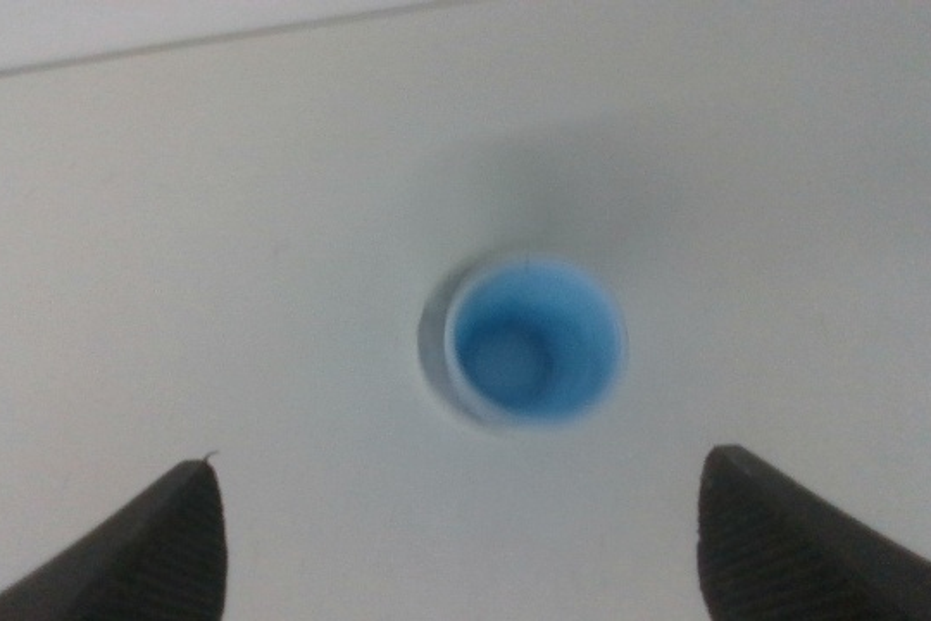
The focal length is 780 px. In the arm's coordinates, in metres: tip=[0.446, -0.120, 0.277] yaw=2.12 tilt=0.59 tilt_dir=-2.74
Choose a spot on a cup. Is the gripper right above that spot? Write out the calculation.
Cup: at (538, 338)
Spot straight below the gripper: (403, 483)
Error right in the picture ≈ 0.067 m
Error up in the picture ≈ 0.066 m
Picture right, in the arm's axes = (cos(yaw), sin(yaw)) = (cos(2.12), sin(2.12)) = (-0.522, 0.853)
Picture up, in the arm's axes = (-sin(yaw), cos(yaw)) = (-0.853, -0.522)
Move = error right × picture right + error up × picture up = 0.067 × (-0.522, 0.853) + 0.066 × (-0.853, -0.522) = (-0.091, 0.023) m
New position = tip + move = (0.446, -0.120) + (-0.091, 0.023) = (0.355, -0.097) m
Distance to move = √((-0.091)² + 0.023²) = 0.094 m
Lined up (within 0.02 m)? 0.094 ≥ 0.02, so no
